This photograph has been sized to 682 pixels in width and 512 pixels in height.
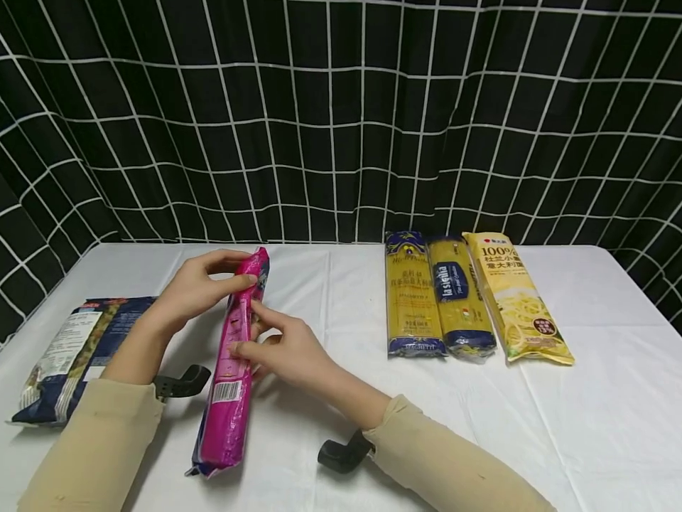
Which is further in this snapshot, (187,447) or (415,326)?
(415,326)

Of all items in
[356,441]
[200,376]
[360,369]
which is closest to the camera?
[356,441]

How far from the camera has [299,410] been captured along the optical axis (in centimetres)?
47.1

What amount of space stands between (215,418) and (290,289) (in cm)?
27.6

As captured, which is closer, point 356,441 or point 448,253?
point 356,441

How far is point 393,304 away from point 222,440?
0.311 m

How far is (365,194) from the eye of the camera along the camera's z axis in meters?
0.665

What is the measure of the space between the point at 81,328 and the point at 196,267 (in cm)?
18.9

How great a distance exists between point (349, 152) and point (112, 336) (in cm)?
44.3

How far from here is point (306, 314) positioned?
1.948ft

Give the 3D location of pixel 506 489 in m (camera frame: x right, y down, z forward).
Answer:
(0.148, 0.231, 0.322)

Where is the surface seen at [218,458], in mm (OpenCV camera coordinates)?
(-120, 221, 371)

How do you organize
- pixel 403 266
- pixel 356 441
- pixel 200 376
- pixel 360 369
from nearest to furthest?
pixel 356 441
pixel 200 376
pixel 360 369
pixel 403 266

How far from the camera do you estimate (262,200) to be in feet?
2.202

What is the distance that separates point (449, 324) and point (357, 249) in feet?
0.826

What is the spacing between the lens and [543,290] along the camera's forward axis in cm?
61.2

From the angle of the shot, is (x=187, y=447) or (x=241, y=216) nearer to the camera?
(x=187, y=447)

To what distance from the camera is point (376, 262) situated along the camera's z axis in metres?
0.688

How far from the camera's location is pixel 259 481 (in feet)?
1.336

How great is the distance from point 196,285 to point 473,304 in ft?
1.290

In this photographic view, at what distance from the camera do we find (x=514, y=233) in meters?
0.699

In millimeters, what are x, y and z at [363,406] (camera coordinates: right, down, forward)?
(23, 169, 373)

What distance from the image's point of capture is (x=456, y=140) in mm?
597
